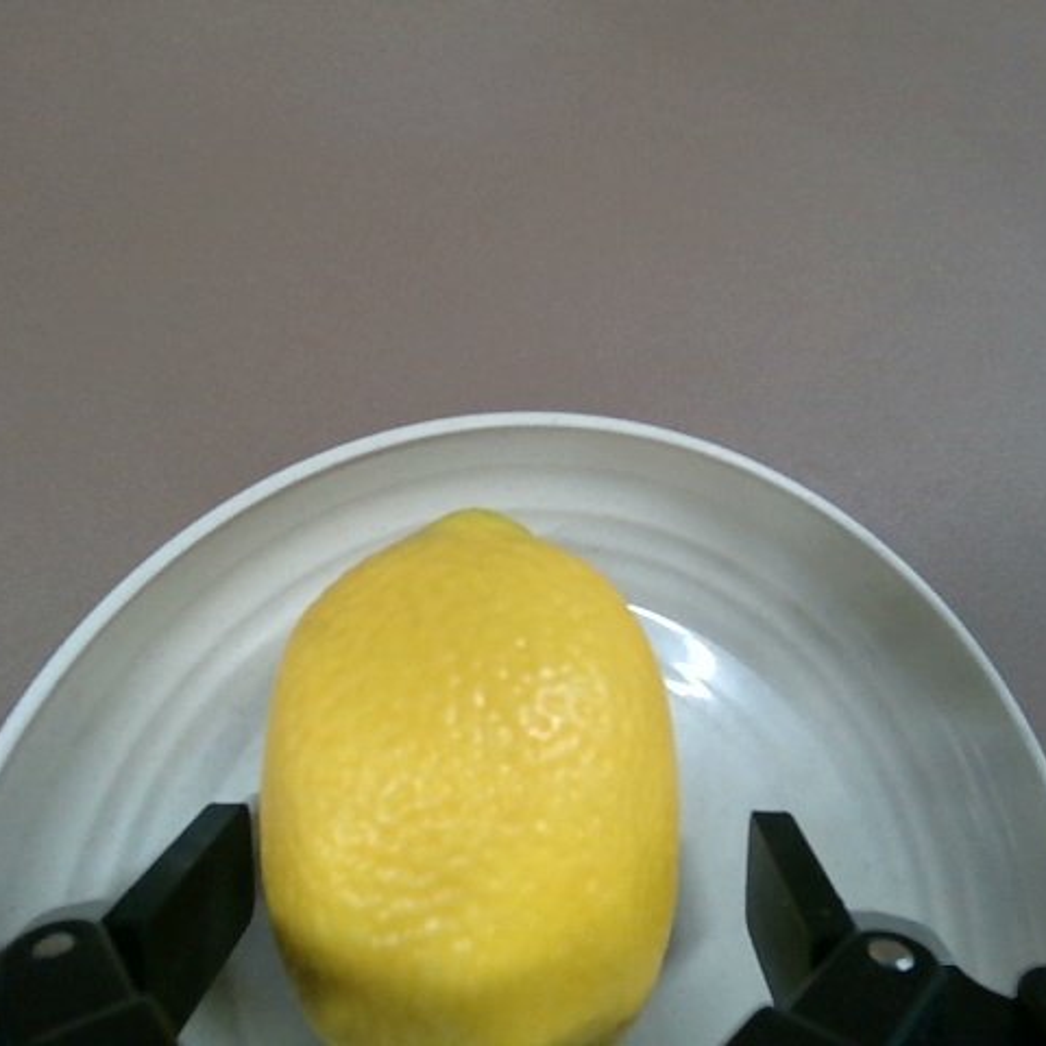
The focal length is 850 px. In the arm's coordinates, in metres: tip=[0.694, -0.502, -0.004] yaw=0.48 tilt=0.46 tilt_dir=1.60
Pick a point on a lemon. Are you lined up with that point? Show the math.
Lemon: at (471, 765)
Going straight down, the gripper lands at: (500, 851)
Gap right in the image: about -0.014 m
Gap up in the image: about 0.013 m
Image right, in the arm's axes = (cos(yaw), sin(yaw)) = (cos(0.48), sin(0.48)) = (0.887, 0.462)
Image up, in the arm's axes = (-sin(yaw), cos(yaw)) = (-0.462, 0.887)
Move = gap right * image right + gap up * image up = -0.014 * (0.887, 0.462) + 0.013 * (-0.462, 0.887) = (-0.018, 0.005) m
New position = tip + move = (0.694, -0.502) + (-0.018, 0.005) = (0.676, -0.497) m
Length of the move = sqrt((-0.018)^2 + 0.005^2) = 0.019 m
Lined up (within 0.02 m)? 0.019 < 0.02, so yes
